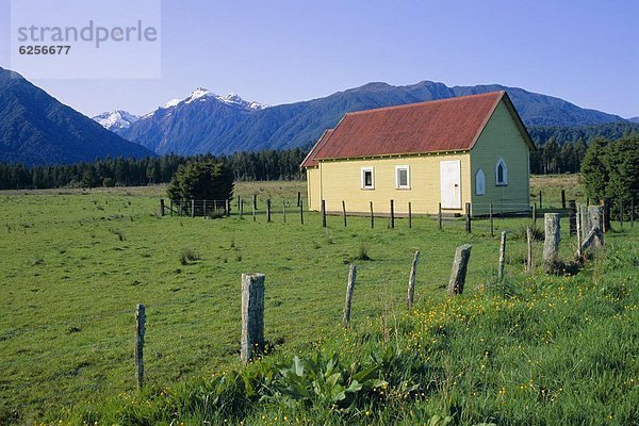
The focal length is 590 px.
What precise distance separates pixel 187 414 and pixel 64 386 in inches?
151

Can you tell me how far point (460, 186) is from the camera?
3109cm

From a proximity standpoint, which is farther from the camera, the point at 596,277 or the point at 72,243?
the point at 72,243

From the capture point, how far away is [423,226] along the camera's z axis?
1073 inches

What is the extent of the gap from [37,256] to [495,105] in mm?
23644

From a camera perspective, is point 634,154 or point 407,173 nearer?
point 634,154

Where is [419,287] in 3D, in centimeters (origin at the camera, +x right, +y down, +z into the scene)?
(219, 163, 1302)

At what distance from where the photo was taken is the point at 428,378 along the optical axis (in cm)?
567

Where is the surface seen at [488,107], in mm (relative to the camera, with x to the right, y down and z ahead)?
(9286, -5829, 32594)

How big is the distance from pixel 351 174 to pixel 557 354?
103 feet

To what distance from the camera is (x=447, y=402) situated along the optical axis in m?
4.80

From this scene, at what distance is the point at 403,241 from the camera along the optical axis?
2250cm

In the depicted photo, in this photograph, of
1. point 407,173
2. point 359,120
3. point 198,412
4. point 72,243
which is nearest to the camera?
point 198,412

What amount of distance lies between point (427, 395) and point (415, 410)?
0.63 metres

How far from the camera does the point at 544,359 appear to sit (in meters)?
6.00

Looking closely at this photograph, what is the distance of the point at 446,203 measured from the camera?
104 feet

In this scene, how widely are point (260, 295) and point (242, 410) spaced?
5.96 feet

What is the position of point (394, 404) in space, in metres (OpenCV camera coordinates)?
(0.65, 1.65, 5.10)

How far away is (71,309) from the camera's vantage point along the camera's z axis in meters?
12.8

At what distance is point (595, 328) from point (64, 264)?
55.4 feet

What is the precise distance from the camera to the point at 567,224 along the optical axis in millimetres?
26469

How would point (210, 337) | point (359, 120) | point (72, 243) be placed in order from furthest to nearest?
point (359, 120) → point (72, 243) → point (210, 337)

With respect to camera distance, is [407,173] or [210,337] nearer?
[210,337]
